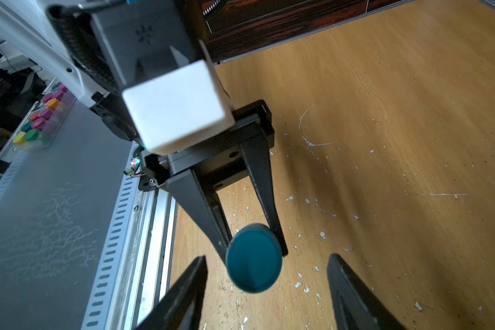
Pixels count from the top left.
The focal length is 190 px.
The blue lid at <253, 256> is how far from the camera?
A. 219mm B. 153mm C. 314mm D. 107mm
D
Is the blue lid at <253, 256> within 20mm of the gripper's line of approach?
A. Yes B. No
A
